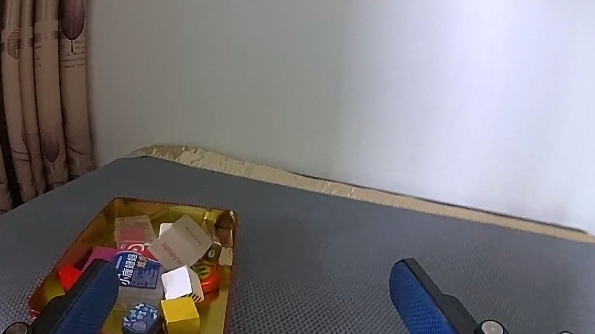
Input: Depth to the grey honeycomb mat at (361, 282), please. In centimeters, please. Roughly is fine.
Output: The depth is 39 centimeters.
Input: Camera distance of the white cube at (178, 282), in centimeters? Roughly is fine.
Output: Around 30 centimeters.
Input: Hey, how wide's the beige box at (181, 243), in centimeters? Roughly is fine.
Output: Just about 6 centimeters.
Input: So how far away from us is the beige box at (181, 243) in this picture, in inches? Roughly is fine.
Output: Maybe 13 inches.
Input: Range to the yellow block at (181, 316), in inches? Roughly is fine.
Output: Estimated at 11 inches.
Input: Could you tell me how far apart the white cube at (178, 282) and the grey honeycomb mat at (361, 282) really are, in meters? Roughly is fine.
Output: Approximately 0.23 meters.
